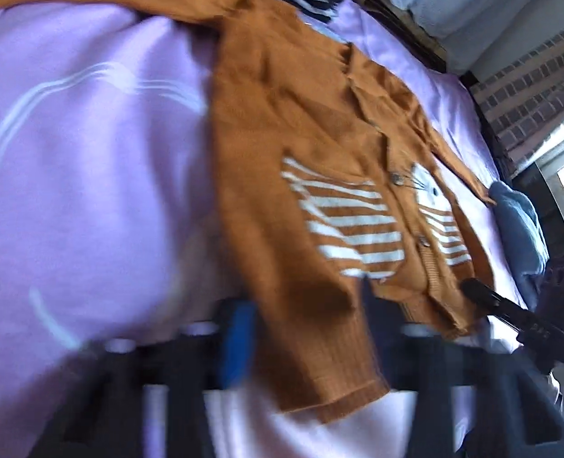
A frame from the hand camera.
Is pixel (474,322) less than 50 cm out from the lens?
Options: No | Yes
Yes
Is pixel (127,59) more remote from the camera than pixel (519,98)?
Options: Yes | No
No
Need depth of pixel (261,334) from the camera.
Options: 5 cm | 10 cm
10 cm
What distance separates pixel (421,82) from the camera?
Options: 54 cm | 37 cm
54 cm
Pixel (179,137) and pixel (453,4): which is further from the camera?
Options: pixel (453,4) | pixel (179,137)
pixel (453,4)
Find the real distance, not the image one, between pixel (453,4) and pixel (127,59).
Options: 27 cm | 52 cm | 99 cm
99 cm
